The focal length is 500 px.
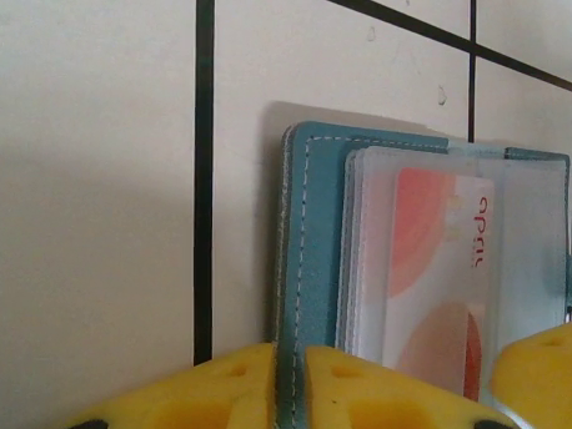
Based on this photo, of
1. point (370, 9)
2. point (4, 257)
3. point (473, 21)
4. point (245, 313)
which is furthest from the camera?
point (473, 21)

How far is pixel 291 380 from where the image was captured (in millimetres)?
96

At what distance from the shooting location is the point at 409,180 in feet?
0.365

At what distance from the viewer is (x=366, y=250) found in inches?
4.02

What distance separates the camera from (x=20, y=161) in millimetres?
67

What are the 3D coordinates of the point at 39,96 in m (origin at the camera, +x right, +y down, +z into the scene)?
(-0.035, -0.017, 0.068)

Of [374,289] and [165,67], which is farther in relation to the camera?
[374,289]

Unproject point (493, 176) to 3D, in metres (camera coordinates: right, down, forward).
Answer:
(0.062, -0.011, 0.148)

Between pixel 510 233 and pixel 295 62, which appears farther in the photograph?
pixel 510 233

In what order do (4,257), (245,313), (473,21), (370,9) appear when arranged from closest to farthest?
1. (4,257)
2. (245,313)
3. (370,9)
4. (473,21)

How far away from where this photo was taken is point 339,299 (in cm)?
10.1

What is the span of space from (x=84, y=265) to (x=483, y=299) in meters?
0.111

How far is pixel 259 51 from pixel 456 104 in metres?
0.078

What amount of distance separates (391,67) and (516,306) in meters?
0.091

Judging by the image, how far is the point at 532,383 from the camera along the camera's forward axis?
0.133 meters

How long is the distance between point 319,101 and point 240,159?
0.98 inches

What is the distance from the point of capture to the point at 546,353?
0.425 feet

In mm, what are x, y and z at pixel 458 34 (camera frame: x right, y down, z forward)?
(52, -54, 146)

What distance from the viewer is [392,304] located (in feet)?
0.359

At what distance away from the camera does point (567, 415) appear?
13.0 cm

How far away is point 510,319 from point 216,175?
0.381ft
